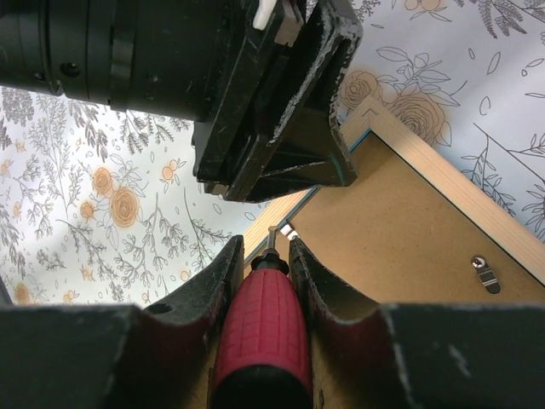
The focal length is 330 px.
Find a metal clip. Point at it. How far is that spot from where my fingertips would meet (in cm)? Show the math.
Where the fingertips would meet: at (266, 245), depth ≈ 14.9 cm
Metal clip: at (485, 273), depth ≈ 18.7 cm
Forward = object depth − fingertip depth = 18.7 − 14.9 = 3.8 cm
Right of the fingertips ≈ 12.3 cm
Down from the fingertips ≈ 2.0 cm
Distance = √(forward² + right² + down²) = √(3.8² + 12.3² + 2.0²) = 13.0 cm
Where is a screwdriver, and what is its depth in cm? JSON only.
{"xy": [261, 371], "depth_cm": 7.4}
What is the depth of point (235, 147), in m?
0.153
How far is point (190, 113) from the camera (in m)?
0.138
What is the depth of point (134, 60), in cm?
11.5
